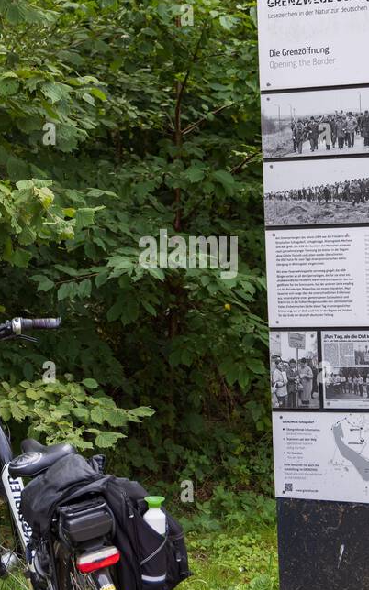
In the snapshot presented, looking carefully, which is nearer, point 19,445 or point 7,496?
point 7,496

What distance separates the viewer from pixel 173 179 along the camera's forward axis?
5.67 meters

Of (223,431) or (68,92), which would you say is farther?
(223,431)

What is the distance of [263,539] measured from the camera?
568 cm

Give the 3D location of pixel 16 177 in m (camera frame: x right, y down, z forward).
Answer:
(-0.81, -0.57, 4.72)

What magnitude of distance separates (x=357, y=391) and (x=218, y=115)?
278 cm

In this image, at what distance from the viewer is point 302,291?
13.0 feet

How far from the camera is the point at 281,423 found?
13.3 feet

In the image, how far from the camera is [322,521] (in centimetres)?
400

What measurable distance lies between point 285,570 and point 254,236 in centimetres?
248

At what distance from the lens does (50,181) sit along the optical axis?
454 centimetres

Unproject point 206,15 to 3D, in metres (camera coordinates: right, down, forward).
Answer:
(0.12, -1.55, 5.43)

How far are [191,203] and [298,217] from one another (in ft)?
6.31

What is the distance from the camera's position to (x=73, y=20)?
5685 millimetres

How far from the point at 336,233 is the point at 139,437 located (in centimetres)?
307

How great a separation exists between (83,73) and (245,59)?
961mm

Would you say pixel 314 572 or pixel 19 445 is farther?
pixel 19 445

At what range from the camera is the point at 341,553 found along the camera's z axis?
3972mm

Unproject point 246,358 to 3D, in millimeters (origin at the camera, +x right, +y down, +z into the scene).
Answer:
(370, 380, 5849)

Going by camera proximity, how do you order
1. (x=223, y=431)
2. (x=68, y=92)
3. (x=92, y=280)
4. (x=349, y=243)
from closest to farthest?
(x=349, y=243), (x=68, y=92), (x=92, y=280), (x=223, y=431)

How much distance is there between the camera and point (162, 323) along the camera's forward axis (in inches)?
259

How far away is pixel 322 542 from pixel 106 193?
2.02 m

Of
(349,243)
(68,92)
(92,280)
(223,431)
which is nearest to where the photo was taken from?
(349,243)
